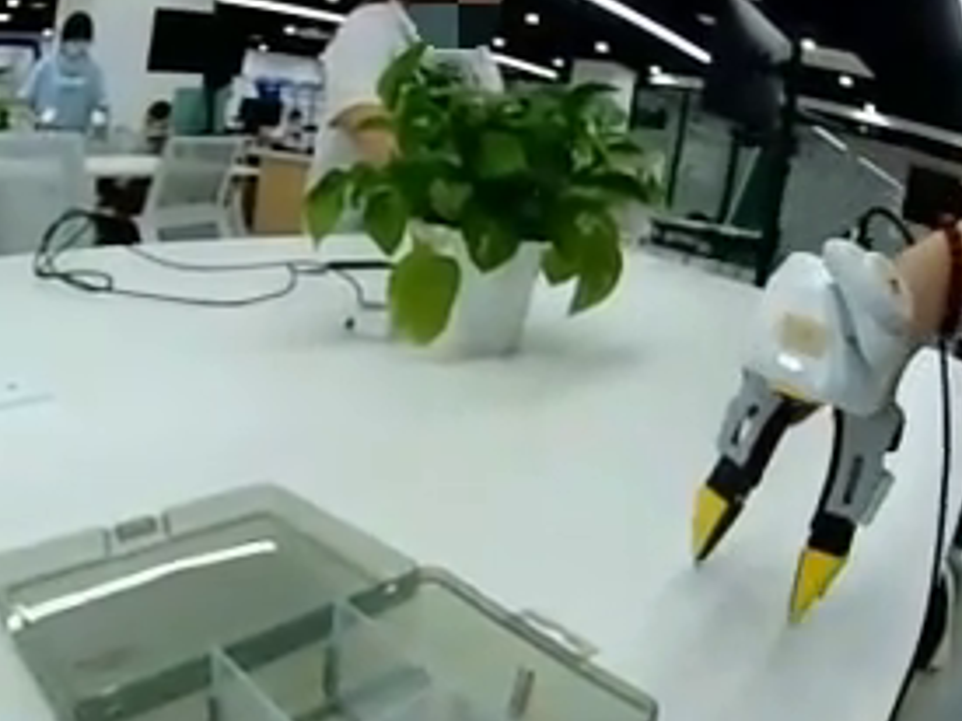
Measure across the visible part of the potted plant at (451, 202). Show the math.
Actual span ≈ 29.4 cm
Opposite edges: (332, 175), (622, 242)
Span in the image = √((622 − 332)² + (242 − 175)²) = 298 px
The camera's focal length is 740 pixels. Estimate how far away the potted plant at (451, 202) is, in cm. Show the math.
Distance = focal length × actual span ÷ span in the image = 740 × 29.4 ÷ 298 = 73.0 cm
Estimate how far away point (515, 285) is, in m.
0.752
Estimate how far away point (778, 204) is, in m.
2.039
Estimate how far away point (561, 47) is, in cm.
541.3
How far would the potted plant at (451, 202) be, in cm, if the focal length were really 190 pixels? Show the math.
Distance = focal length × actual span ÷ span in the image = 190 × 29.4 ÷ 298 = 18.7 cm
